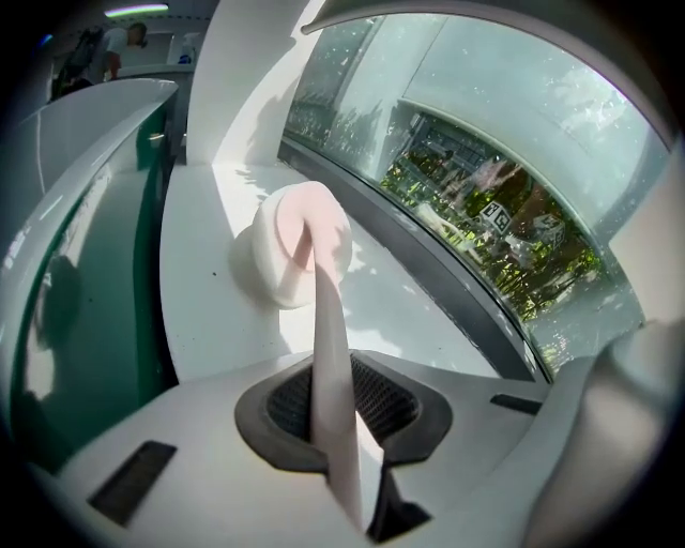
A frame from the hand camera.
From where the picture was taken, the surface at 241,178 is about 258 mm away.
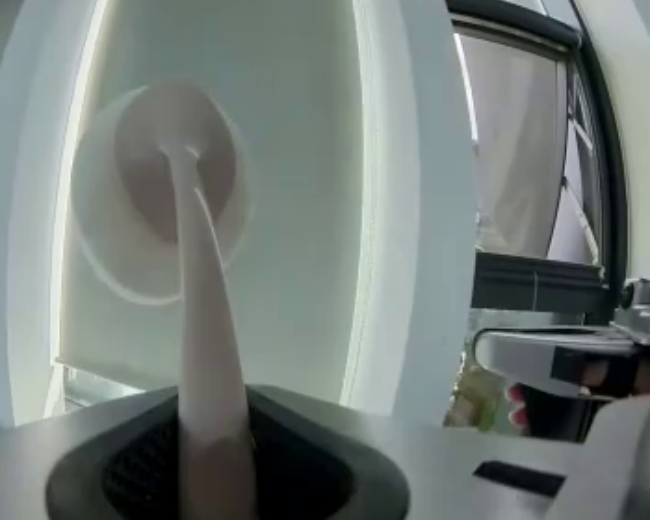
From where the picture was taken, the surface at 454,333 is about 460 mm away.
